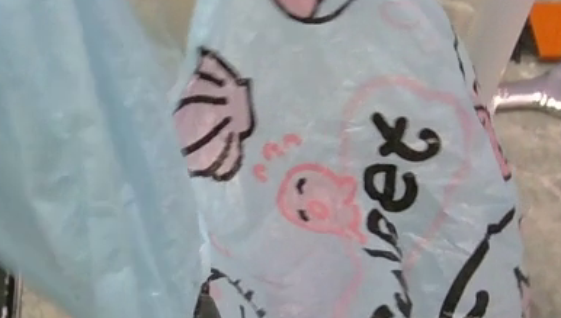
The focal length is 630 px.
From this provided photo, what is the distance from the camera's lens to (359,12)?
0.783 ft

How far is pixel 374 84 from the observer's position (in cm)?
23.8

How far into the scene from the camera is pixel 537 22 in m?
0.485

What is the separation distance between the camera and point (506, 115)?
1.502ft

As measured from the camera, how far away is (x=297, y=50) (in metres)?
0.234

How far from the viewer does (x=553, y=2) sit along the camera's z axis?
50.5 centimetres

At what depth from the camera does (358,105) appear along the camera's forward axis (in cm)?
23.6

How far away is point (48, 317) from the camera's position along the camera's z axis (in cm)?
40.2

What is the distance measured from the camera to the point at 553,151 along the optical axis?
0.442m
